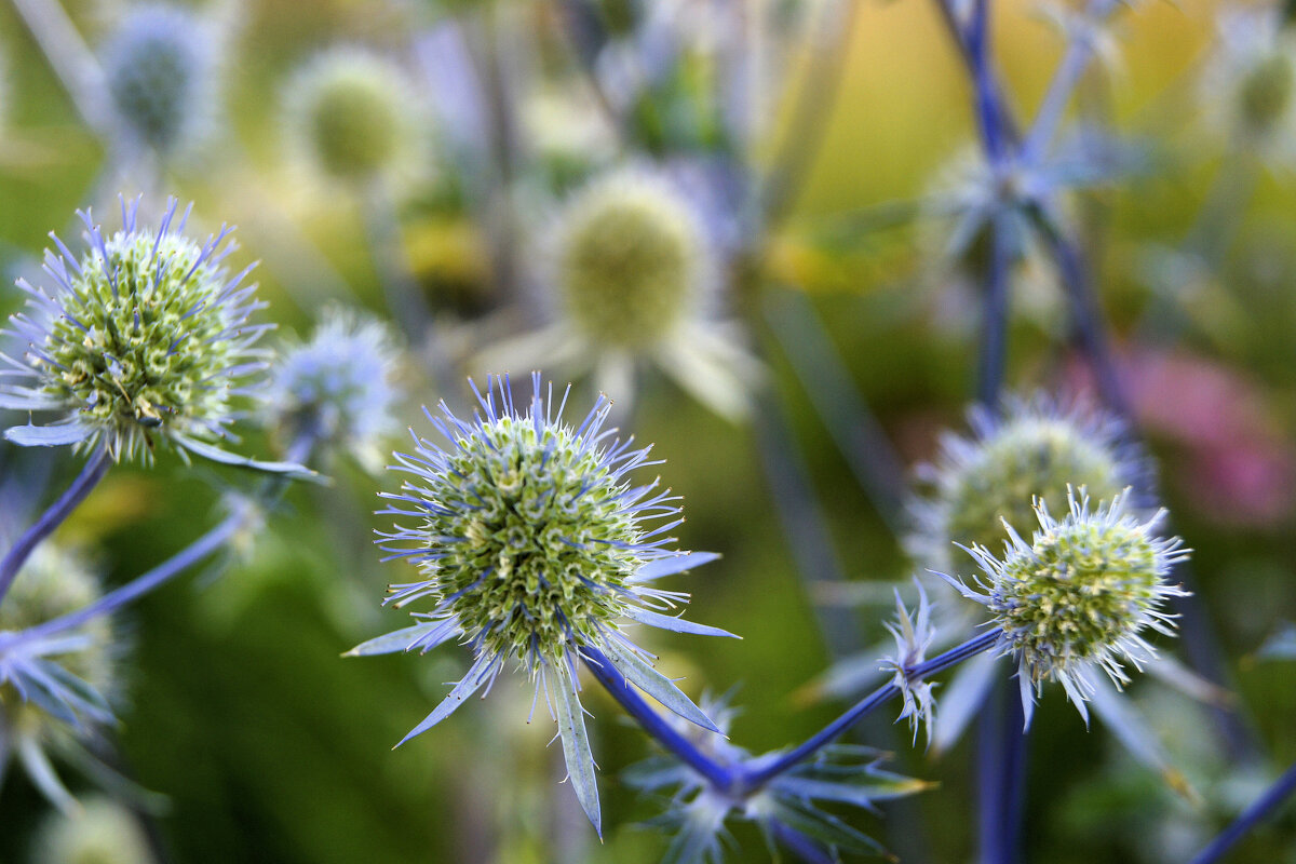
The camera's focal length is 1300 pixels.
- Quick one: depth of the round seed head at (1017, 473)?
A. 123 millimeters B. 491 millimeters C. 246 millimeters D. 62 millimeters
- A
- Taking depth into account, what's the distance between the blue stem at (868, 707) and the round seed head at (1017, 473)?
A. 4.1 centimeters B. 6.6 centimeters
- A
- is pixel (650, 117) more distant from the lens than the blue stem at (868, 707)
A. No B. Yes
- B
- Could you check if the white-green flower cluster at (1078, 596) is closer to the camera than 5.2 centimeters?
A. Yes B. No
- B
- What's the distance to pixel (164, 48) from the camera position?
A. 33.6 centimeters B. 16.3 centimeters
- B
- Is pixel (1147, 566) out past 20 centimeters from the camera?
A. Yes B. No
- B
